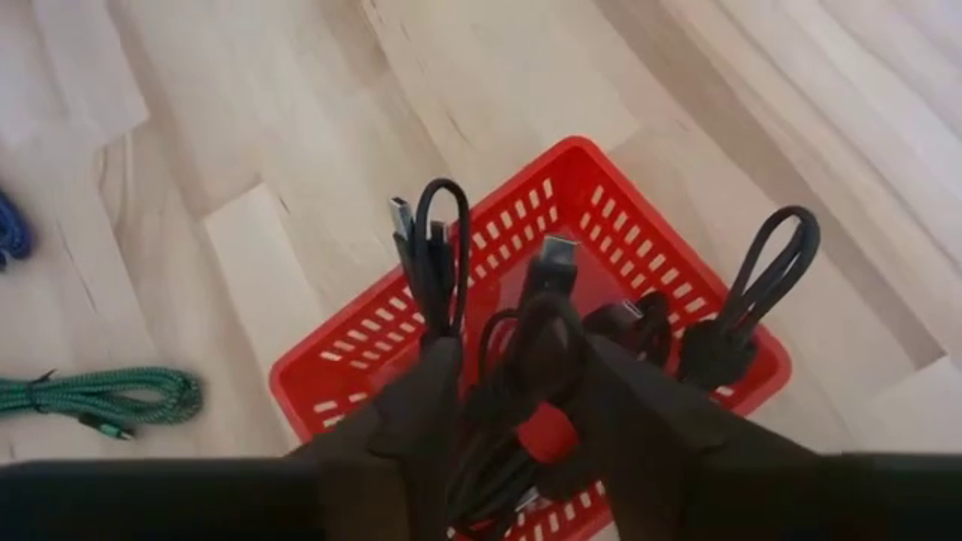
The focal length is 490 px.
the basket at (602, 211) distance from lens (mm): 198
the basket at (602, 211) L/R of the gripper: right
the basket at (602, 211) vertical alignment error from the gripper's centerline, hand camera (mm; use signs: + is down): -9
